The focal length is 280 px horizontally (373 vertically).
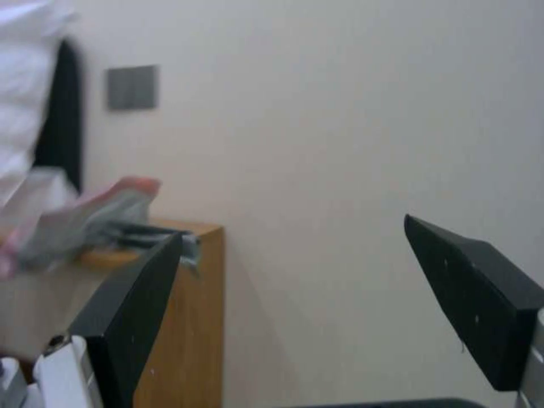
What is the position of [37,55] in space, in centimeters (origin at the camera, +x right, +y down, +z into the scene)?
(-63.0, -30.1, 73.1)

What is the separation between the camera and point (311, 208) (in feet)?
2.19

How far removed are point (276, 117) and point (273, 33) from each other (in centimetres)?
15.4

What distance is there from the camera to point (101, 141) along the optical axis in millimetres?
831

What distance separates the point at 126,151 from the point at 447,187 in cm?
84.3

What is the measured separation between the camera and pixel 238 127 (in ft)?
2.33

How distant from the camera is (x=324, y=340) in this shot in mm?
674

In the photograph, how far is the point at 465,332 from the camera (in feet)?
0.29

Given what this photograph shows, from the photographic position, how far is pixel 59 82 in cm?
78.0

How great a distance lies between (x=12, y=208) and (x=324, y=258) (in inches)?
29.63

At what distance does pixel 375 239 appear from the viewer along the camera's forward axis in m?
0.63

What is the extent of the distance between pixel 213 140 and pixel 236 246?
0.22m

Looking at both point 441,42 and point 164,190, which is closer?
point 441,42

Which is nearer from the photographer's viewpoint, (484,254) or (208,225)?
(484,254)

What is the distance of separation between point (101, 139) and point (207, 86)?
371mm

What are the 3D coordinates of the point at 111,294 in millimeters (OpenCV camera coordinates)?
(-48, 20, 82)

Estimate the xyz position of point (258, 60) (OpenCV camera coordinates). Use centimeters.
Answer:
(-3.3, -27.2, 68.8)

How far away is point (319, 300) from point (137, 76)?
2.240ft

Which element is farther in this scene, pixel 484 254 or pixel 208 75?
pixel 208 75

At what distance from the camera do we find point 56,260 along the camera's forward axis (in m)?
0.42

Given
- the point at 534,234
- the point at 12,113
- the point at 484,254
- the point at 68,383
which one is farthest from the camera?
the point at 12,113

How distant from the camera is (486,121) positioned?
1.822 ft

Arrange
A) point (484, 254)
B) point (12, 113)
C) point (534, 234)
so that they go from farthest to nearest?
point (12, 113) > point (534, 234) > point (484, 254)
